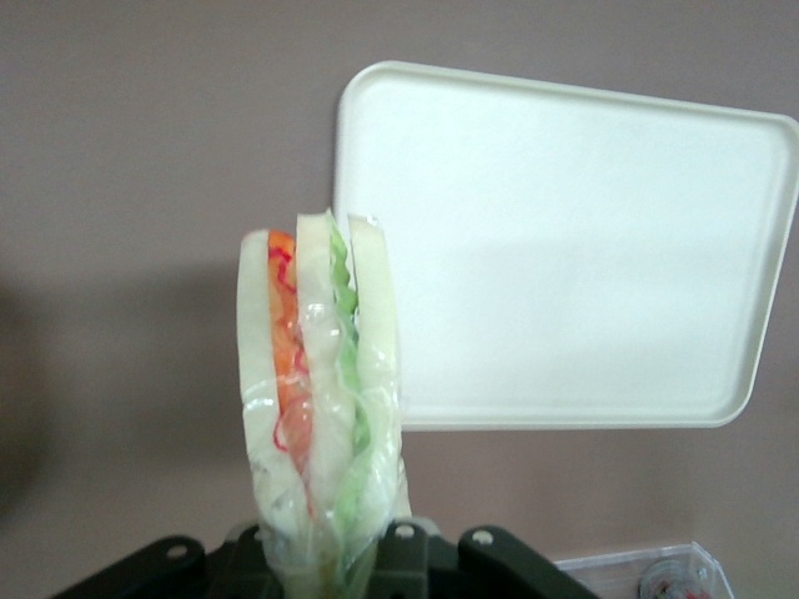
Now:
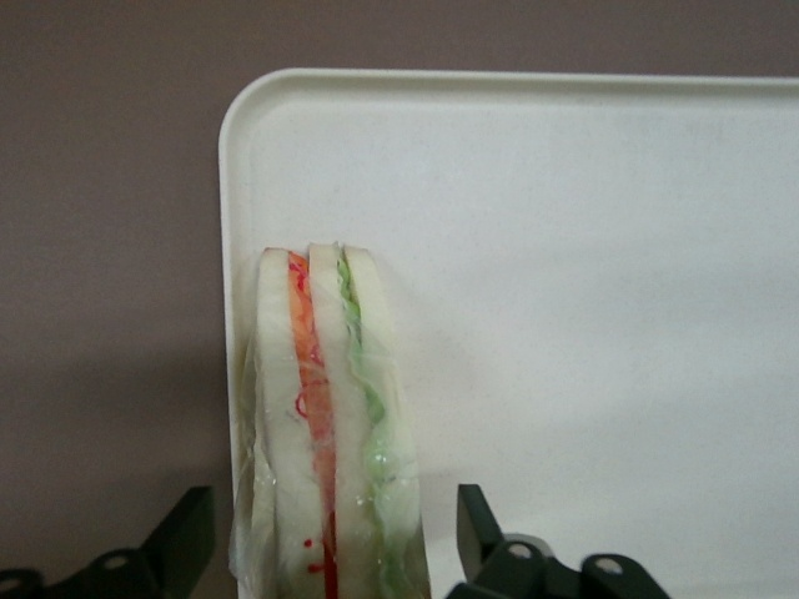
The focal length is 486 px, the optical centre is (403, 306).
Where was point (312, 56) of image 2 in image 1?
[400, 55]
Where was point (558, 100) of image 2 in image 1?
[550, 102]
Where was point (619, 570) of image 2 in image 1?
on the gripper
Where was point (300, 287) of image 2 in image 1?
moved
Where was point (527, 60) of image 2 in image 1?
[534, 73]
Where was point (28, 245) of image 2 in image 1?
[214, 161]
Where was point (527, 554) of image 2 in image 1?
on the gripper
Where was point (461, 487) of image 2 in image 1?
on the gripper
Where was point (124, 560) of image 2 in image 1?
on the gripper
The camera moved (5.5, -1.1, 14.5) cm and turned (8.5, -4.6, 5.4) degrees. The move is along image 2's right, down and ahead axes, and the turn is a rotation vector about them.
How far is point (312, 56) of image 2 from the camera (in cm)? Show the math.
In image 1: (400, 55)
Lens distortion: small
Corrected for the turn = (400, 55) rotated by (-8.5, 4.6, -5.4) degrees = (419, 140)
Disparity in x = 419 - 312 = 107 px
Pixels from centre = 419 - 403 = 16 px
Depth = (focal length * move right - pixels from centre * move ahead) / disparity = (486 * 5.5 - 16 * 14.5) / 107 = (2673 - 232) / 107 = 2441 / 107 = 22.8 cm
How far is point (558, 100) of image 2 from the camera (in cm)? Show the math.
In image 1: (550, 102)
Lens distortion: small
Corrected for the turn = (550, 102) rotated by (-8.5, 4.6, -5.4) degrees = (569, 164)
Disparity in y = 164 - 100 = 64 px
Pixels from centre = 164 - 306 = -142 px
Depth = (focal length * move down - pixels from centre * move ahead) / disparity = (486 * (-1.1) - (-142) * 14.5) / 64 = (-534.6 - (-2059)) / 64 = 1524.4 / 64 = 23.8 cm
